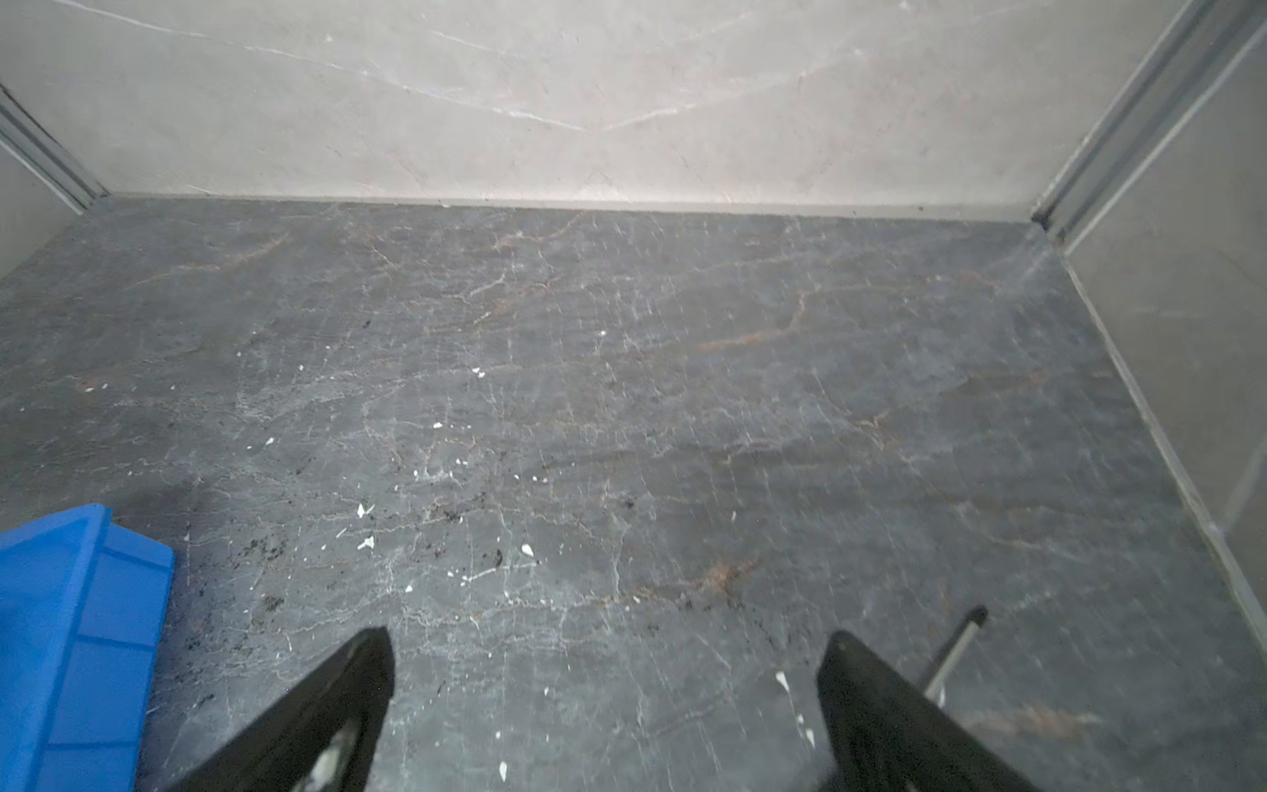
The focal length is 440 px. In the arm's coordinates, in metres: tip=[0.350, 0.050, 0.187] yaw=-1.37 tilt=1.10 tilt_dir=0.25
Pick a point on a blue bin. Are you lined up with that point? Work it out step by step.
Blue bin: at (86, 575)
Spot straight below the gripper: (634, 701)
Gap right in the picture ≈ -0.296 m
Gap up in the picture ≈ 0.054 m
Picture right, in the arm's axes = (cos(yaw), sin(yaw)) = (cos(-1.37), sin(-1.37)) = (0.199, -0.980)
Picture up, in the arm's axes = (-sin(yaw), cos(yaw)) = (0.980, 0.199)
Move = gap right * picture right + gap up * picture up = -0.296 * (0.199, -0.980) + 0.054 * (0.980, 0.199) = (-0.006, 0.301) m
Target = tip + move = (0.350, 0.050) + (-0.006, 0.301) = (0.344, 0.351) m
Length of the move = sqrt((-0.006)^2 + 0.301^2) = 0.301 m
Lined up (within 0.02 m)? 0.301 >= 0.02, so no
